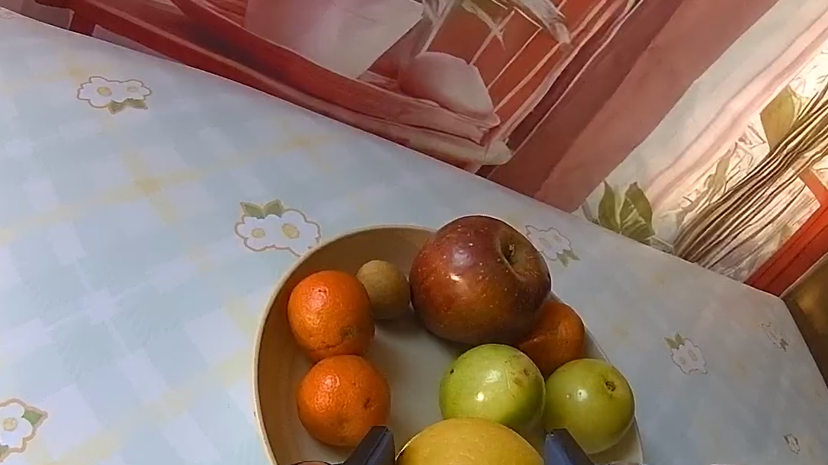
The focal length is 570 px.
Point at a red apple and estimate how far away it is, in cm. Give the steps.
Pixel: (479, 283)
Opposite edges: (419, 252), (537, 313)
Apparent size = √((537 − 419)² + (313 − 252)²) = 133 px
Real size ≈ 6.2 cm
Depth = focal length × real size ÷ apparent size = 570 × 6.2 ÷ 133 = 26.6 cm
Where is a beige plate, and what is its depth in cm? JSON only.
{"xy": [412, 356], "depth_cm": 26.7}
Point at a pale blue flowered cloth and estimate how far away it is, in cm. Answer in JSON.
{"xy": [90, 215], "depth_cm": 21.9}
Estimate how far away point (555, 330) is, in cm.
28.7
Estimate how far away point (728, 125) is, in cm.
52.7
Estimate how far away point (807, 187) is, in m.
0.595
